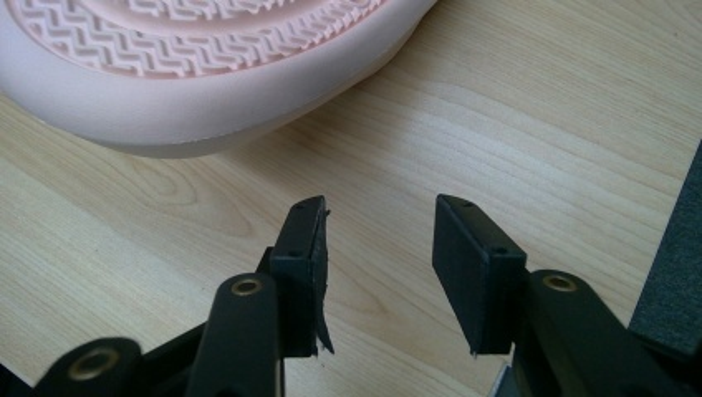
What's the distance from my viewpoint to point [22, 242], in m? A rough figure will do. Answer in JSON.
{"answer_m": 0.20}
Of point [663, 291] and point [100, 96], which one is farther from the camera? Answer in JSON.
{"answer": "point [663, 291]"}
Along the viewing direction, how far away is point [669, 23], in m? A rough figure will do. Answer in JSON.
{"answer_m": 0.21}
